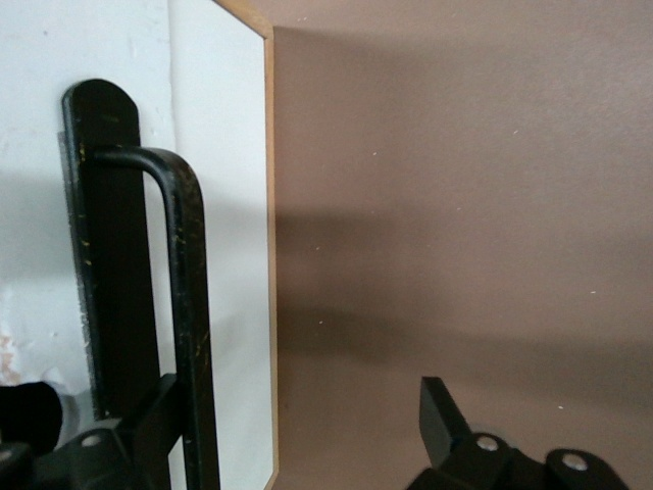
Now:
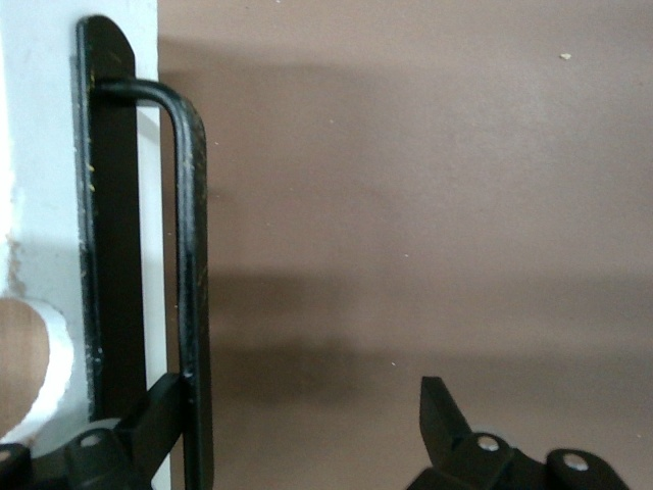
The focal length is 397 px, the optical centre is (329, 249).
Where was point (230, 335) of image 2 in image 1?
[376, 356]
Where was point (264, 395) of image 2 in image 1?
[409, 419]
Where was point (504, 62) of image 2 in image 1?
out of view
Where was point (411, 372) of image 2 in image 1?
[583, 419]
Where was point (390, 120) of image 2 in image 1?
[592, 133]
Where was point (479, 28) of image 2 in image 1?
out of view
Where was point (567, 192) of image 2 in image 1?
out of view
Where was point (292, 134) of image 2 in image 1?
[465, 146]
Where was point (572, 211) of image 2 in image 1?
out of view
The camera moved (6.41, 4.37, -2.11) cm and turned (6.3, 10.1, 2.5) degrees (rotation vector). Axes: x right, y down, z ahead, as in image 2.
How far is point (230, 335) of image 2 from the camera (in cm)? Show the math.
Same point in image 1: (376, 356)
Lens distortion: small
Corrected for the turn = (376, 356) rotated by (-6.3, -10.1, -2.5) degrees = (312, 403)
Disparity in x = 312 - 230 = 82 px
Pixels from centre = 312 - 329 = -17 px
Depth = (focal length × move right - pixels from centre × move ahead) / disparity = (397 × 6.41 - (-17) × (-2.11)) / 82 = (2544.77 - 35.87) / 82 = 2508.9 / 82 = 30.6 cm
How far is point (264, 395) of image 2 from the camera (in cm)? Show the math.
Same point in image 1: (409, 419)
Lens distortion: small
Corrected for the turn = (409, 419) rotated by (-6.3, -10.1, -2.5) degrees = (349, 467)
Disparity in x = 349 - 264 = 85 px
Pixels from centre = 349 - 329 = 20 px
Depth = (focal length × move right - pixels from centre × move ahead) / disparity = (397 × 6.41 - 20 × (-2.11)) / 85 = (2544.77 - (-42.2)) / 85 = 2586.97 / 85 = 30.4 cm
